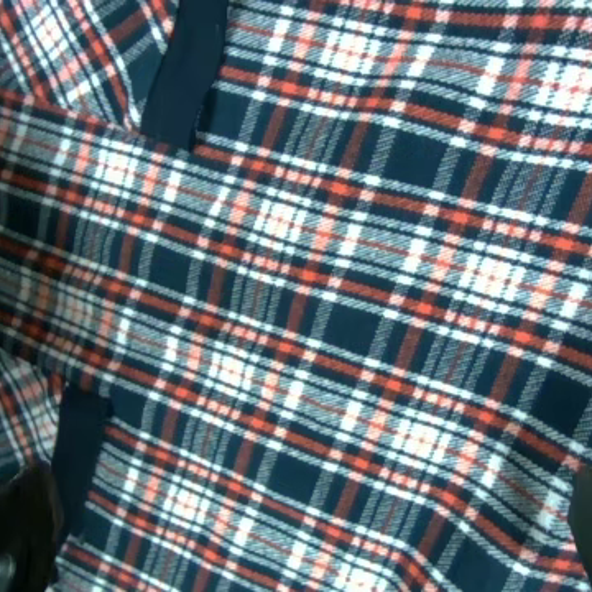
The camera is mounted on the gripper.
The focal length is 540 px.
From the wrist camera view, how far is the plaid cloth at pixel <476, 277> from the fingertips in cm? Roughly is fine. 14
